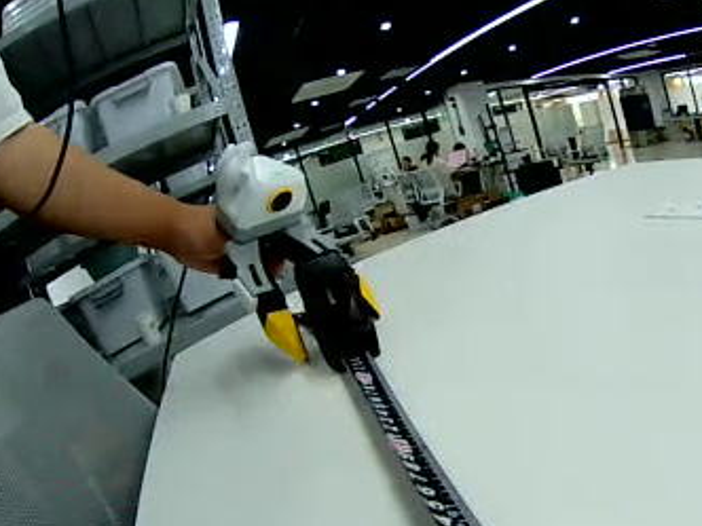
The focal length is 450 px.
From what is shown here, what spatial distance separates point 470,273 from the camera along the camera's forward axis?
0.47 m

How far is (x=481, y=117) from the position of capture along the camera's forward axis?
5.44 meters

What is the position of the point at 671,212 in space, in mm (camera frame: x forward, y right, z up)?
(437, 374, 79)

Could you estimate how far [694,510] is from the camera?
0.09m

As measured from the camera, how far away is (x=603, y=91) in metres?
4.82

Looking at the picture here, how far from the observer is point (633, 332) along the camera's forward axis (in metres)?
0.22

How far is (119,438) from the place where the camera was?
0.35 m

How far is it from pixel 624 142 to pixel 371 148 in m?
3.22

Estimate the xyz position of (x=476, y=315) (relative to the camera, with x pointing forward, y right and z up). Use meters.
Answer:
(0.341, 0.099, -0.041)

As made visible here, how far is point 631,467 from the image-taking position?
5.01 inches

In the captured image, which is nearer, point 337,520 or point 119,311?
point 337,520

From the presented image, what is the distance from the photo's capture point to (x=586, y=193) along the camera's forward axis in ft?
2.44

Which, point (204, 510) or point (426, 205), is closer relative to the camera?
point (204, 510)

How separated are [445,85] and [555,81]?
4.756ft

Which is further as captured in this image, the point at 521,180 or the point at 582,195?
the point at 521,180

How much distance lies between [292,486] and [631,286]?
0.879 ft

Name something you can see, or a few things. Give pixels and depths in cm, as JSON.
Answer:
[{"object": "case", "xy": [337, 313], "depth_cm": 33.7}]

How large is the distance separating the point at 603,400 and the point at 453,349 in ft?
0.42
